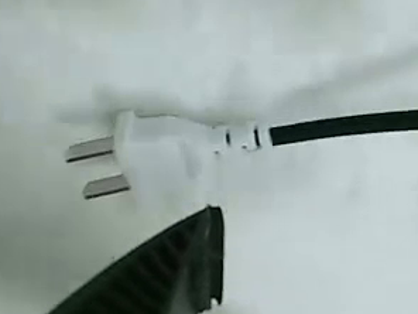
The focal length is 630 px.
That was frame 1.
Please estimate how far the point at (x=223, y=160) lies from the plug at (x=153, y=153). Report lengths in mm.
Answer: Approx. 19 millimeters
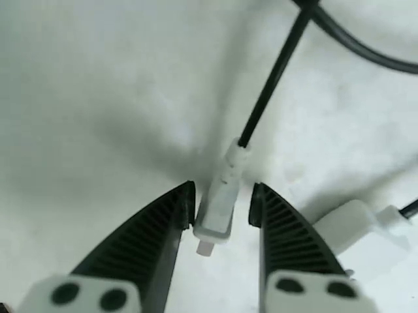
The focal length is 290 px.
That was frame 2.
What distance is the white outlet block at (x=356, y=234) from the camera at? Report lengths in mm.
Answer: Approx. 115 millimeters
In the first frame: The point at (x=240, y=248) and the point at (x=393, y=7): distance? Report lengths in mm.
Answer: Approx. 89 millimeters
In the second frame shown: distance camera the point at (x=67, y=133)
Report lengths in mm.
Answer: Approx. 109 millimeters
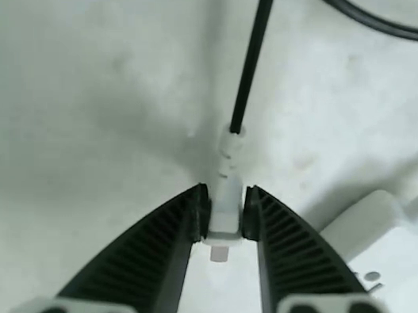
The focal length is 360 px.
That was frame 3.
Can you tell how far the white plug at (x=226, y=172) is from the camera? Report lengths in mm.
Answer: Approx. 118 millimeters
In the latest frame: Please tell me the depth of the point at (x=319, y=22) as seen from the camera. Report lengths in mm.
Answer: Approx. 95 millimeters
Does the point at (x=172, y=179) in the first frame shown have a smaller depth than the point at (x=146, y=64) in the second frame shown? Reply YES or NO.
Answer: NO
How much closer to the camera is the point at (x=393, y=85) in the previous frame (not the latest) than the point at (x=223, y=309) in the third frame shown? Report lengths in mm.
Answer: 82 millimeters
